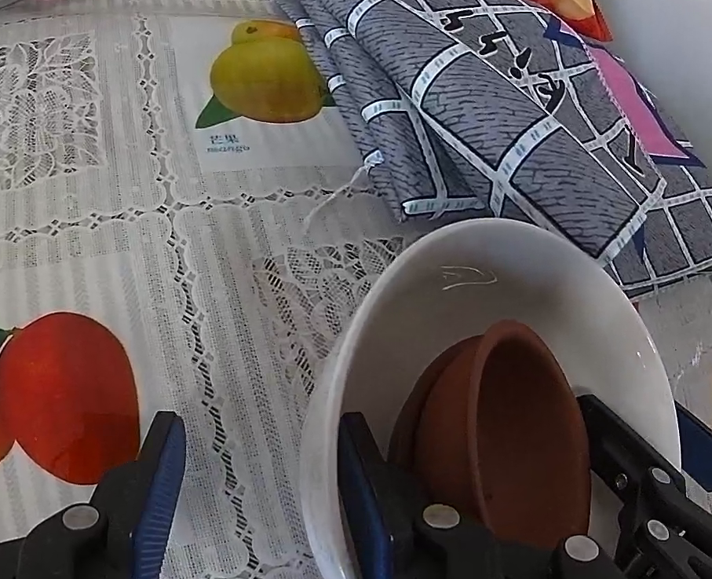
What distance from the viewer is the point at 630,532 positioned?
0.105 metres

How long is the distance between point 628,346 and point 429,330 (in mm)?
68

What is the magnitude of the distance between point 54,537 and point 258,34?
0.704 feet

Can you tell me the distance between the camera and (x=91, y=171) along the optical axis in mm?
150

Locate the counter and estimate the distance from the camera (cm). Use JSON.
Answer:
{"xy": [47, 245], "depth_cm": 13.3}

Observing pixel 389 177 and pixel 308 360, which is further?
pixel 389 177

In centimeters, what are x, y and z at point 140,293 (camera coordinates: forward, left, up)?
(14.0, 6.7, -0.1)

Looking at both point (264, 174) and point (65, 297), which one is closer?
point (65, 297)

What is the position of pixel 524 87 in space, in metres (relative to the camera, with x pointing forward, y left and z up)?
(0.218, -0.089, 0.099)

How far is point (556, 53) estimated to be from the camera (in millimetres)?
233

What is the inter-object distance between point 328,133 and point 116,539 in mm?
174

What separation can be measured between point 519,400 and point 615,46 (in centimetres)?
47.6

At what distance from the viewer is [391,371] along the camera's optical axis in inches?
5.26

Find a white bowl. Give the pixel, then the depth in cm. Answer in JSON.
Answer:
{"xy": [494, 300], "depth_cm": 14.2}

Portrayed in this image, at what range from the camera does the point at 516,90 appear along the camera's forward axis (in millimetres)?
152

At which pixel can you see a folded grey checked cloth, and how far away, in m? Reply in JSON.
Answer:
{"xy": [502, 104], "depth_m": 0.149}

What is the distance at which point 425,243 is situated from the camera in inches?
4.37

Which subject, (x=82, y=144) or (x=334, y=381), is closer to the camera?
(x=334, y=381)

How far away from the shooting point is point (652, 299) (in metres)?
0.241

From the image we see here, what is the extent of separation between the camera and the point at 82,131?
155 mm
